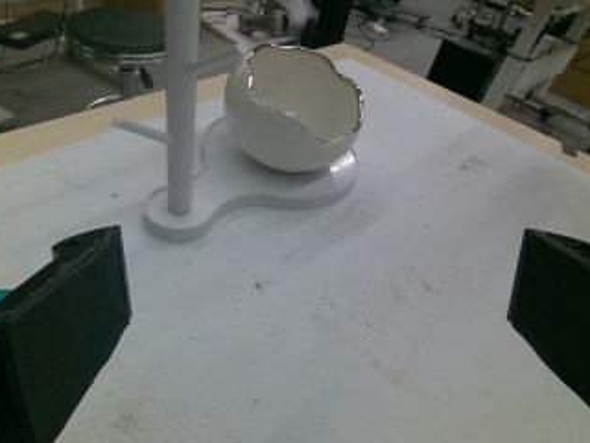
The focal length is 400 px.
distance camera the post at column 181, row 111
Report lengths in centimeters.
It's about 26.8 cm away.
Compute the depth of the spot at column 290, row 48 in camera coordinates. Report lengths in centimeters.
I'd say 39.3 cm.
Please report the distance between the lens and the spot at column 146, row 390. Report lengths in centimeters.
Depth: 23.6 cm.
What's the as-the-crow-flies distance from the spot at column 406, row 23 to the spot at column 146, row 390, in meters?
I get 3.886 m.
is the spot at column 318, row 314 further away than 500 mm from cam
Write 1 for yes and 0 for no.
0
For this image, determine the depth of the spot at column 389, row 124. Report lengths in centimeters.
Close to 55.9 cm.
